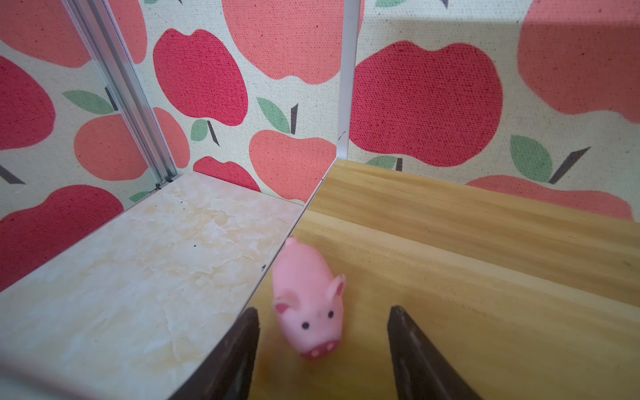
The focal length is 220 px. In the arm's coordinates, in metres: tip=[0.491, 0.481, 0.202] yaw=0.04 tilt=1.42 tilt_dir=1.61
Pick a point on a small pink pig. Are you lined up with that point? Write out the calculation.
Small pink pig: at (307, 290)
Going straight down, the gripper lands at: (320, 318)
Error right in the picture ≈ -0.006 m
Error up in the picture ≈ 0.007 m
Picture right, in the arm's axes = (cos(yaw), sin(yaw)) = (cos(0.04), sin(0.04)) = (0.999, 0.040)
Picture up, in the arm's axes = (-sin(yaw), cos(yaw)) = (-0.040, 0.999)
Move = error right × picture right + error up × picture up = -0.006 × (0.999, 0.040) + 0.007 × (-0.040, 0.999) = (-0.006, 0.007) m
New position = tip + move = (0.491, 0.481) + (-0.006, 0.007) = (0.485, 0.488) m
Distance to move = √((-0.006)² + 0.007²) = 0.009 m
Lined up (within 0.02 m)? 0.009 < 0.02, so yes
